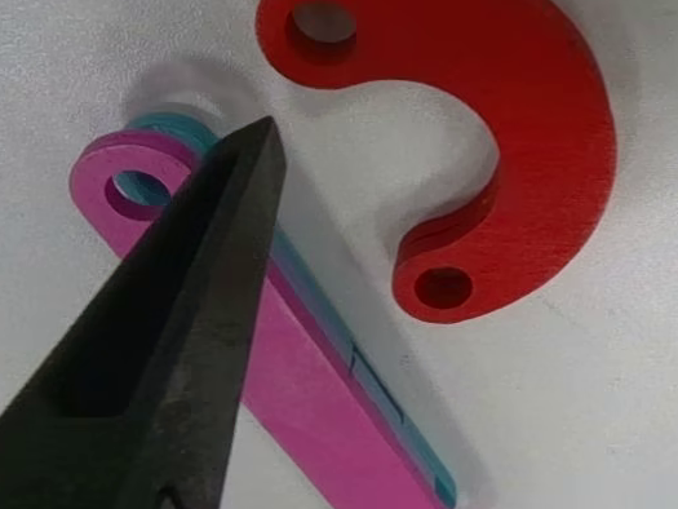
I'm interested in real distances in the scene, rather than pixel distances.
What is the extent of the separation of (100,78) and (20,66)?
12 millimetres

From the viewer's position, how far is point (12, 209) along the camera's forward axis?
15.4 centimetres

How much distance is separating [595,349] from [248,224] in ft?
0.27

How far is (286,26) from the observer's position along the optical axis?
4.61 inches

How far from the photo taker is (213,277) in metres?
0.10

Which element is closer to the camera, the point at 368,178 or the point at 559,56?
the point at 559,56

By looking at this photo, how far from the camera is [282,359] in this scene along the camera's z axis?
15.3 centimetres

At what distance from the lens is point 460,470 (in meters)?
0.19

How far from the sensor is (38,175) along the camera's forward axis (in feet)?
0.48

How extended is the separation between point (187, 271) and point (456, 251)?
0.05 meters

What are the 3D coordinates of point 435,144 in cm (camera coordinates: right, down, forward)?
(1.6, -1.8, 13.5)

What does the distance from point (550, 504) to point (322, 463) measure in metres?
0.06

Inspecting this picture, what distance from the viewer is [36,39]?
0.13 m

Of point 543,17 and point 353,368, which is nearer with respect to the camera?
point 543,17

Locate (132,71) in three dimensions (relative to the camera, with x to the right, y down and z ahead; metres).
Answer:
(-0.030, -0.028, 0.133)

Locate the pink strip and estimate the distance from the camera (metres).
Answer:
(304, 376), 0.156 metres

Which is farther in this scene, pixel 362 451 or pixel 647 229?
pixel 362 451

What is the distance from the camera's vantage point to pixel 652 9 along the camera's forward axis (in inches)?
4.51
